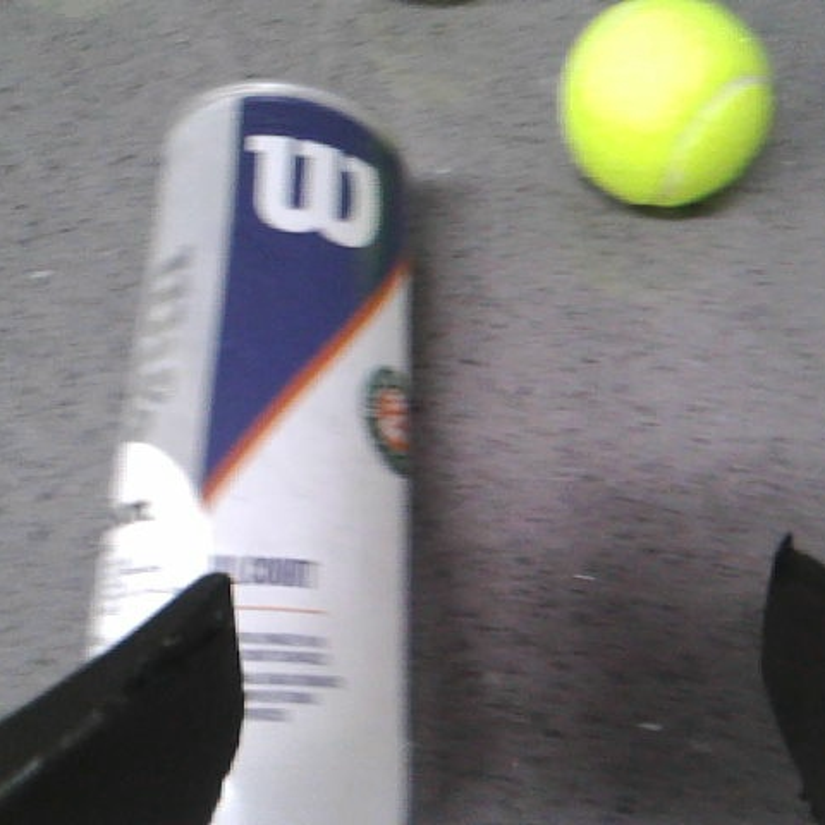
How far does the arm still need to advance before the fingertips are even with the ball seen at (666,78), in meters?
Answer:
Along the gripper's pointing direction, the ball seen at (666,78) lies ahead of the fingertips by 0.180 meters.
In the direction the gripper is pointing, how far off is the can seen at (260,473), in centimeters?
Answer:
The forward offset of the can seen at (260,473) from the gripper's fingertips along the approach axis is 8.1 centimeters.
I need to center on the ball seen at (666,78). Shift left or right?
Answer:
Relative to my fingers, the ball seen at (666,78) is on my right.
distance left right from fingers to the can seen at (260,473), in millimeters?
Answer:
The left-right offset of the can seen at (260,473) with respect to the end effector is 56 millimeters to the left.
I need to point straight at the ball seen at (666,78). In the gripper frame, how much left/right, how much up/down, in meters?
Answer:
To line the gripper up with the ball seen at (666,78) in its own frame, it should move 0.051 meters to the right and 0.070 meters up.
